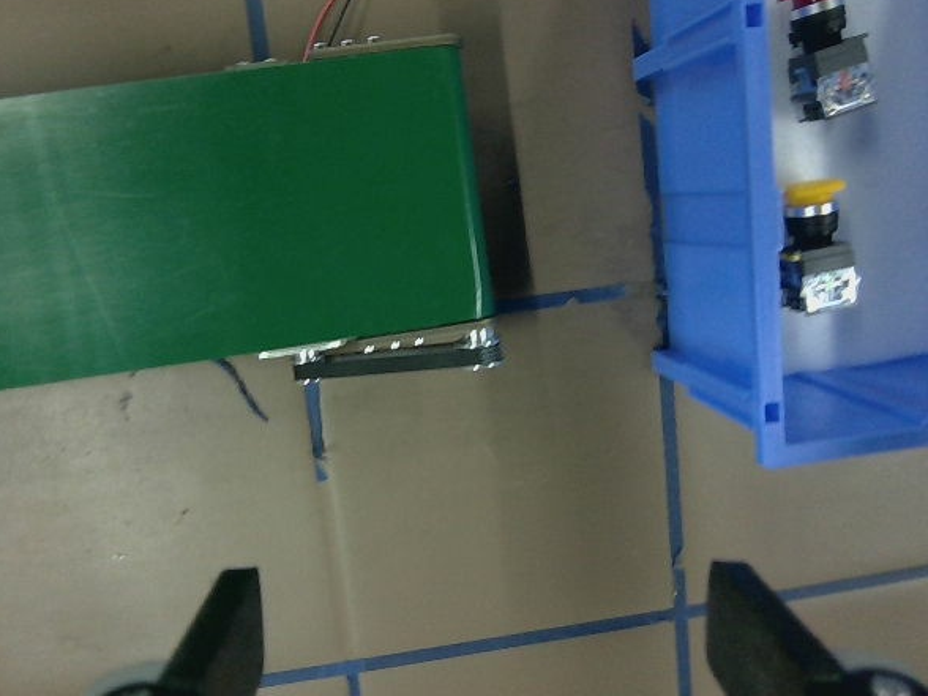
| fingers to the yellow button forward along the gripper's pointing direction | 31cm |
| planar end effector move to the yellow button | 23cm right, 10cm up |
